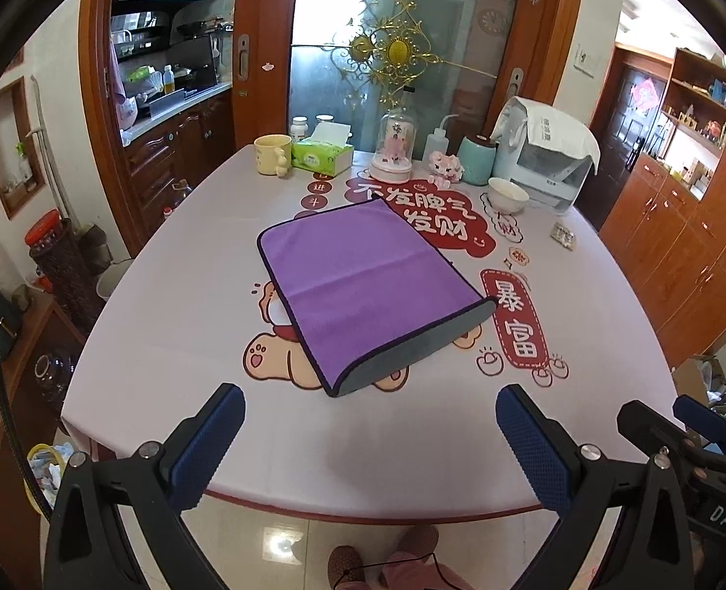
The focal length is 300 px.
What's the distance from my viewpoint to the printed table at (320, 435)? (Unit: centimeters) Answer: The depth is 30.5 centimetres.
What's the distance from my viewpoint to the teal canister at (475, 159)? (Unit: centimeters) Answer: The depth is 72.8 centimetres.
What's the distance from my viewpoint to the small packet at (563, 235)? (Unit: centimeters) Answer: The depth is 67.4 centimetres.
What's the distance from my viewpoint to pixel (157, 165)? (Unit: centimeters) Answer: The depth is 123.1 centimetres.
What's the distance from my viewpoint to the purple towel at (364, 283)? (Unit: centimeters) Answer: The depth is 45.9 centimetres.
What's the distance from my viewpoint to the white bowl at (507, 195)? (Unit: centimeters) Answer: The depth is 64.8 centimetres.
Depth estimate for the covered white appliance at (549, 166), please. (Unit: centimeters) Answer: Maybe 65.4 centimetres.
